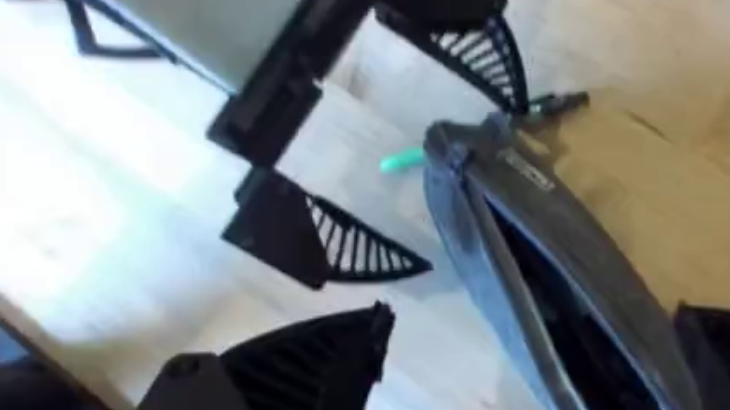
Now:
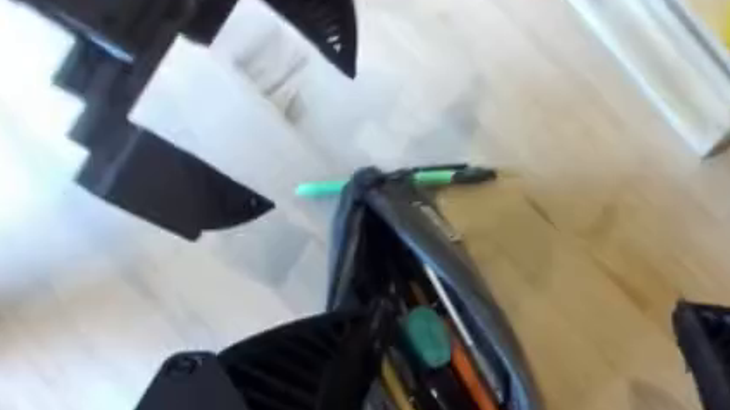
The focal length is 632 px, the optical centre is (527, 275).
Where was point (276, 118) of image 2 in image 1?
[345, 98]
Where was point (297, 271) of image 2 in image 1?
hidden
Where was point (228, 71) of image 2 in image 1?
hidden
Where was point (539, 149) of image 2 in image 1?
[631, 51]
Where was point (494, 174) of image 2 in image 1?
[585, 96]
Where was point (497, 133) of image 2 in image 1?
[579, 46]
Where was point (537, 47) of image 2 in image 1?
out of view
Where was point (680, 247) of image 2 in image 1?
out of view
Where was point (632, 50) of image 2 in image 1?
out of view
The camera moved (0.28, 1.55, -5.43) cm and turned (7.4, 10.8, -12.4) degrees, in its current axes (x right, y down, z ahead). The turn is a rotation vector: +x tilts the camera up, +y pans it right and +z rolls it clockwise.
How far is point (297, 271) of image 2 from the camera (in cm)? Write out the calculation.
In image 1: hidden, so can't triangulate
Depth by eye ≈ 46.5 cm
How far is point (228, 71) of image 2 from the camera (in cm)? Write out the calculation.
In image 1: hidden, so can't triangulate
Depth by eye ≈ 50.2 cm
